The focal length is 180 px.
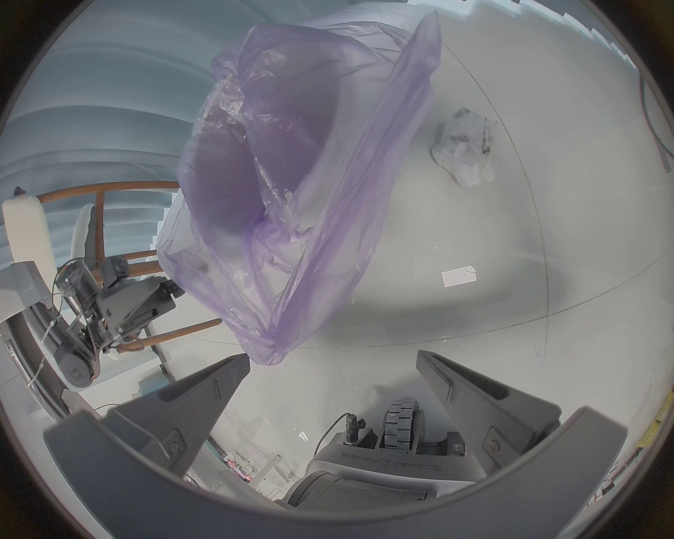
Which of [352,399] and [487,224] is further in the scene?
[352,399]

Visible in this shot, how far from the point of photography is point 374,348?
0.373 m

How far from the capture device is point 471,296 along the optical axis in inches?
10.60

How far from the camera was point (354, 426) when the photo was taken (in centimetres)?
33.7

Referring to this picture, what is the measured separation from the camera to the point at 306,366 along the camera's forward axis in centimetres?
47.8

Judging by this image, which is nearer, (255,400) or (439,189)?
(439,189)

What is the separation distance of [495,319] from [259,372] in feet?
2.435

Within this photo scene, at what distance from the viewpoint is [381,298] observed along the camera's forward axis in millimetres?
345

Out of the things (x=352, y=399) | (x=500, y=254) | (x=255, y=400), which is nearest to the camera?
(x=500, y=254)

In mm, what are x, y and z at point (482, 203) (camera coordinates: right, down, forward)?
(236, -107, 233)

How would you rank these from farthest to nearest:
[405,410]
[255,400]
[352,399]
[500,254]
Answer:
[255,400] > [352,399] > [405,410] > [500,254]

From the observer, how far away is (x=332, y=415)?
18.34 inches

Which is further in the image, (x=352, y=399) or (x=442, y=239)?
(x=352, y=399)

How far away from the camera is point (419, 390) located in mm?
340

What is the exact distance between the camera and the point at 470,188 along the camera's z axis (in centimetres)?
23.7

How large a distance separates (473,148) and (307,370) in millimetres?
608

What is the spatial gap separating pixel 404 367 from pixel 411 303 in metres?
0.152

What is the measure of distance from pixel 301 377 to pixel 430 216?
53.9cm

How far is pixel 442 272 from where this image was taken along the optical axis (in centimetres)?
28.6

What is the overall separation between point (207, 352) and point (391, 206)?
1117mm

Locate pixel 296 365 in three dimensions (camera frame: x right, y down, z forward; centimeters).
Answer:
(-11.8, 28.4, 49.7)

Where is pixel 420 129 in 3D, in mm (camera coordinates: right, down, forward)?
(148, -247, 252)

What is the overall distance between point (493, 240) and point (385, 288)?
8.21 inches
